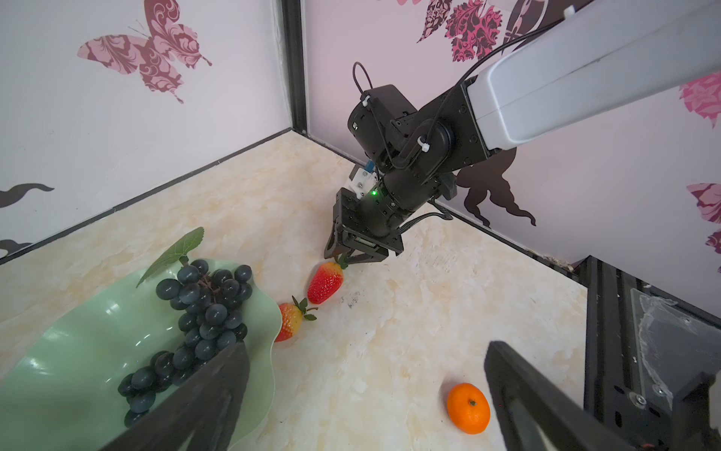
how far do I still have to push forward to be even with the red-yellow strawberry near (290, 321)
No need to be exact.
Looks like 16 cm.
Where does the red-yellow strawberry near (290, 321) sit, left or right, with respect to the gripper?
The answer is left.
how far to the green leaf from the fingertips
No need to be exact.
I'd put it at 26 cm.
Which side would I find the red green-capped strawberry near (326, 287) on relative to my fingers, left or right?
Left, that's it.
How far forward, along the gripper's axis, is the red green-capped strawberry near (326, 287) from the tips of the jaws? No need to be exact.
21 cm or so.
